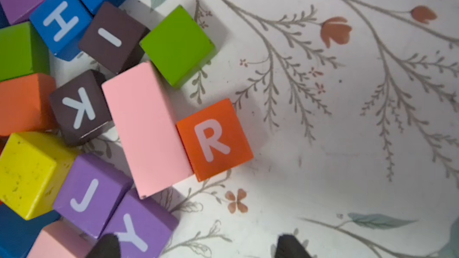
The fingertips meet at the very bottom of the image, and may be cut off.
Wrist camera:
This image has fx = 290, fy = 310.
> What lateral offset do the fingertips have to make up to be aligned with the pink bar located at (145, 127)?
2.8 cm to the left
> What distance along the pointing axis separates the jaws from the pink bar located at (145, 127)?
About 6.2 cm
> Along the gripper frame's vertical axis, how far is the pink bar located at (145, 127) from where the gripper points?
0.5 cm up
